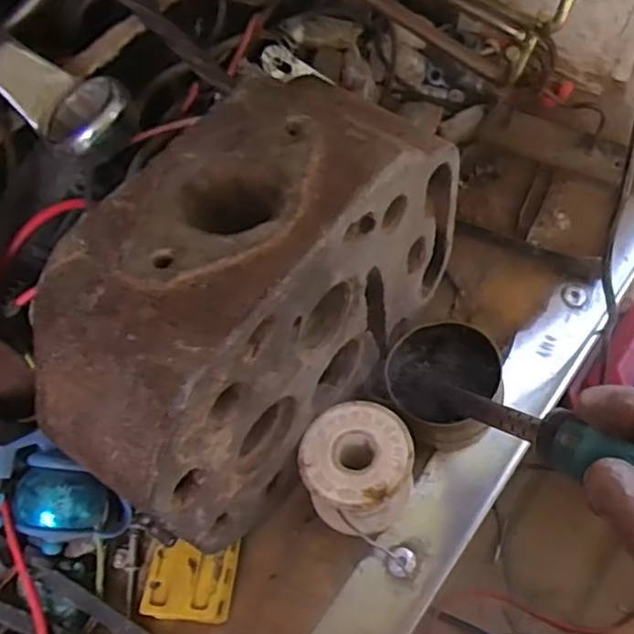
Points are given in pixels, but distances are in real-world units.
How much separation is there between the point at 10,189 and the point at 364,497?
226 mm

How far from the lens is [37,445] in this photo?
308 millimetres

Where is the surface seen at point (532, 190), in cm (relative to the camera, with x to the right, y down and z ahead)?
(14.0, -8.1, 41.0)

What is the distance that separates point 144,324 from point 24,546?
162 millimetres

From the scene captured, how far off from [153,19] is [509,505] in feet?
1.673

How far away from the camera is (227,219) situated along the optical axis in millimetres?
270

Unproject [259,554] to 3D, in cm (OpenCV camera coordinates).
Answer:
(-2.9, 12.5, 33.1)

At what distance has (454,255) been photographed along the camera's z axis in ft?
1.342

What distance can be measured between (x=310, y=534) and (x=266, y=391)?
4.62 inches

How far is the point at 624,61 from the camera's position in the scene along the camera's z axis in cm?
41.2

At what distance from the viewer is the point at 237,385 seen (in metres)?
0.238

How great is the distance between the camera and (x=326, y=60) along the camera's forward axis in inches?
17.06

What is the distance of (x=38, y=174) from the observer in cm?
35.5

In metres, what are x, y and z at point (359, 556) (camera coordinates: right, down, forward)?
(0.023, 0.126, 0.324)

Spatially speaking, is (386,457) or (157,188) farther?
(386,457)

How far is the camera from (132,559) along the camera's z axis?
338 millimetres

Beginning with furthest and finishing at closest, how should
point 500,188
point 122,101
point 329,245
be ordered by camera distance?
point 500,188 → point 122,101 → point 329,245

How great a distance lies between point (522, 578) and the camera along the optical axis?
594mm

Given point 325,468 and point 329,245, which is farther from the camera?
point 325,468

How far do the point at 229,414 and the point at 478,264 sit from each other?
0.222 metres

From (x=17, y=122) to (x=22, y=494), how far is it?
177 mm

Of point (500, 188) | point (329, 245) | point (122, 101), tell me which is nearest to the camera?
point (329, 245)

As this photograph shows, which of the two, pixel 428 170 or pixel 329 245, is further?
pixel 428 170
